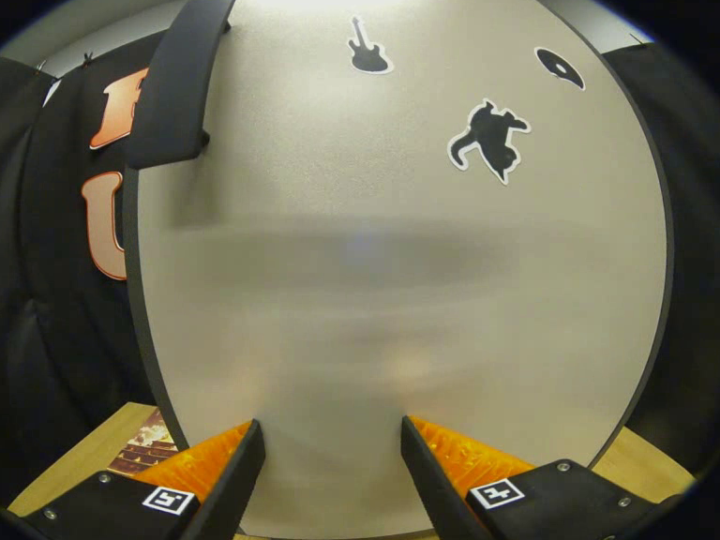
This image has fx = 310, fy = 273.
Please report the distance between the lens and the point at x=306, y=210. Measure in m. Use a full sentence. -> Along the camera's viewing axis, the point at x=306, y=210 is 0.140 metres out.
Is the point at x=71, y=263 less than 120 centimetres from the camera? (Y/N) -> Y
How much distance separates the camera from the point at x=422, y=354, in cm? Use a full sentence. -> The distance from the camera to the point at x=422, y=354 is 15.4 centimetres.
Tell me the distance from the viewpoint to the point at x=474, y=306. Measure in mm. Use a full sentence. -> The range from the camera to the point at x=474, y=306 is 157 millimetres.
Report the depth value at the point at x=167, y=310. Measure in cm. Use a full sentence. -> The z-distance from the camera to the point at x=167, y=310 is 13.2 centimetres.
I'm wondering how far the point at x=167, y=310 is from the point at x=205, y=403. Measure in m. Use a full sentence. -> The vector from the point at x=205, y=403 to the point at x=167, y=310 has a length of 0.065 metres.
